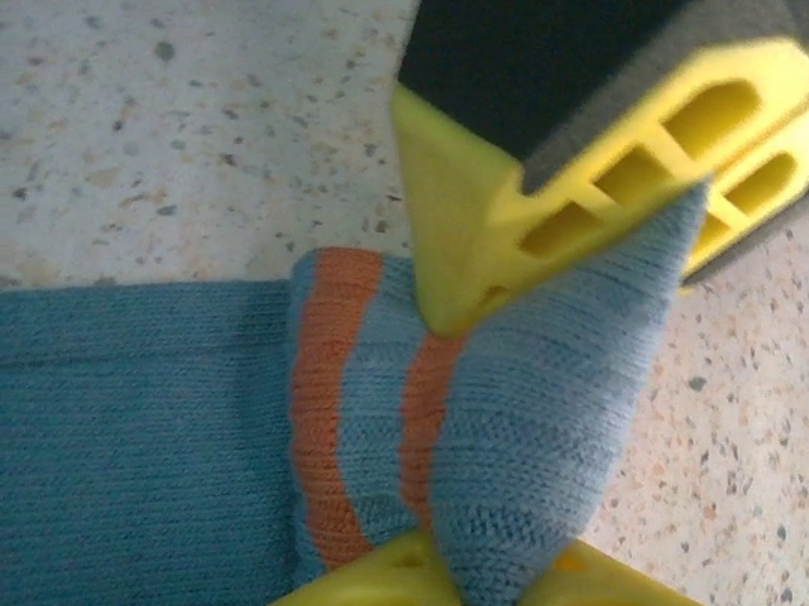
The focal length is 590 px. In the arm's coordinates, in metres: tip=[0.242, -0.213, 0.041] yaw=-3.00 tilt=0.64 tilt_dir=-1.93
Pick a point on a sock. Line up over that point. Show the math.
Sock: pixel (526, 431)
Where the gripper would land: (437, 528)
Gap right in the image ≈ -0.003 m
Gap up in the image ≈ 0.023 m
Image right, in the arm's axes = (cos(yaw), sin(yaw)) = (cos(-3.00), sin(-3.00)) = (-0.990, -0.141)
Image up, in the arm's axes = (-sin(yaw), cos(yaw)) = (0.141, -0.990)
Move = gap right × image right + gap up × image up = -0.003 × (-0.990, -0.141) + 0.023 × (0.141, -0.990) = (0.006, -0.022) m
New position = tip + move = (0.242, -0.213) + (0.006, -0.022) = (0.248, -0.235) m
Distance to move = √(0.006² + (-0.022)²) = 0.023 m
Lined up already (within 0.02 m)? 0.023 ≥ 0.02, so no
